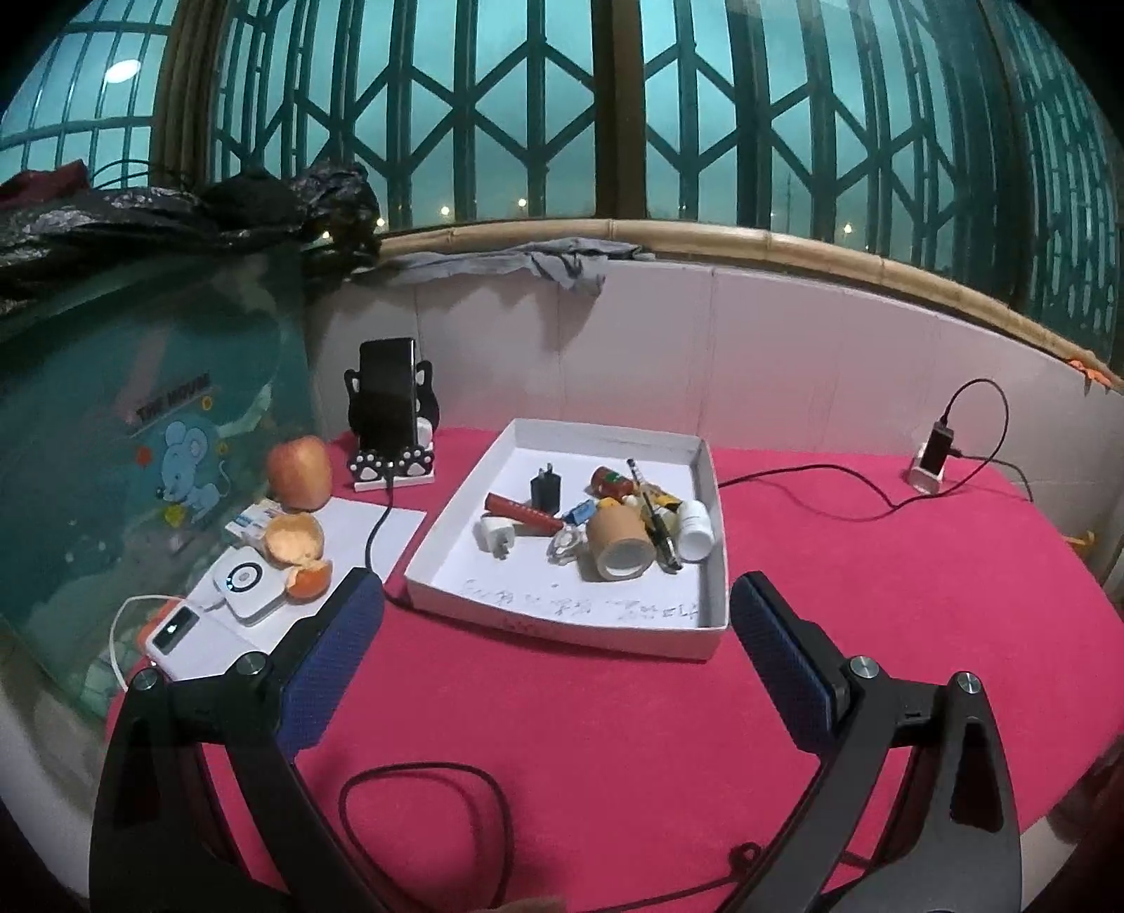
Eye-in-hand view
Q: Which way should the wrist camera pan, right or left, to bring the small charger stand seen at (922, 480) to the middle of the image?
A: Right
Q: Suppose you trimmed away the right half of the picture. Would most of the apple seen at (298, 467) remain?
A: Yes
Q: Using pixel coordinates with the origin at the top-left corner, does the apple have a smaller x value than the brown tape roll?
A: Yes
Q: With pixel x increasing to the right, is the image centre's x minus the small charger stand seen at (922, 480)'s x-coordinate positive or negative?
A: Negative
